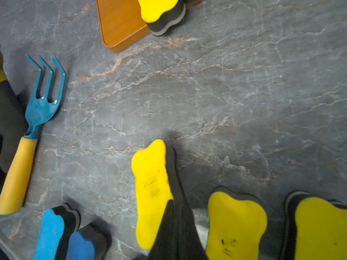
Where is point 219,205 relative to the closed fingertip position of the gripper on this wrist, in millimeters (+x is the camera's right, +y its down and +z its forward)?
(32, 3, 11)

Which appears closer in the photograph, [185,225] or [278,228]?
[185,225]

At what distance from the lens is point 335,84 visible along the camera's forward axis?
10.4cm

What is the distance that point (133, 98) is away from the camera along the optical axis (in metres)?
0.167

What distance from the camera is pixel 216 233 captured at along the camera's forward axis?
4.14 inches

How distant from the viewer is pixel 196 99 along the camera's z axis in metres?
0.140

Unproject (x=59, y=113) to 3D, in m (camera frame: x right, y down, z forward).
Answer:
(-0.163, -0.022, 0.210)

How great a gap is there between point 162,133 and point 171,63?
2.73 inches

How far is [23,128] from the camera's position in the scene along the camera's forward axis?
21.7 centimetres

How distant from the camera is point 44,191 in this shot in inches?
8.15

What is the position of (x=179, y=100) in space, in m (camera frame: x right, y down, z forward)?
(0.006, -0.028, 0.146)

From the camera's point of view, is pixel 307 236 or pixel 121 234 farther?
pixel 121 234

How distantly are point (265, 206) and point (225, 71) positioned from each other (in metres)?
0.109

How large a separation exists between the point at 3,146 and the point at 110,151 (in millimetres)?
179

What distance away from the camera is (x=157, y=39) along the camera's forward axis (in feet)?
0.532

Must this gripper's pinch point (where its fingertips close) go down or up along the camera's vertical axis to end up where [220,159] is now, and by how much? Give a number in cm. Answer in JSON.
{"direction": "up", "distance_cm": 2.5}

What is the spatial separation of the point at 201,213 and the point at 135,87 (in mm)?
138

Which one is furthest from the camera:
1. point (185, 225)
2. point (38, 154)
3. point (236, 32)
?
point (38, 154)

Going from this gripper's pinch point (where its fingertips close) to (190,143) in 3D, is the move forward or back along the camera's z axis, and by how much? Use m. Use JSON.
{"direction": "forward", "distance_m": 0.042}

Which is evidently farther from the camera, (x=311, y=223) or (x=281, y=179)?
(x=281, y=179)

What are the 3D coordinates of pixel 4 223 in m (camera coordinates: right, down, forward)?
(-0.264, 0.136, 0.234)

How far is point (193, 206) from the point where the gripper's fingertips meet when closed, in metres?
0.042

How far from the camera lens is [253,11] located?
12.8 centimetres

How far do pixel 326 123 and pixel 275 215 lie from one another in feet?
0.240

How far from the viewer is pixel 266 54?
12.2 cm

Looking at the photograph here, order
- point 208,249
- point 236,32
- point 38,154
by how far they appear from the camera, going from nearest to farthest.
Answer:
1. point 208,249
2. point 236,32
3. point 38,154

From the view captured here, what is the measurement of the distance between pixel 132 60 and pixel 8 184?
231mm
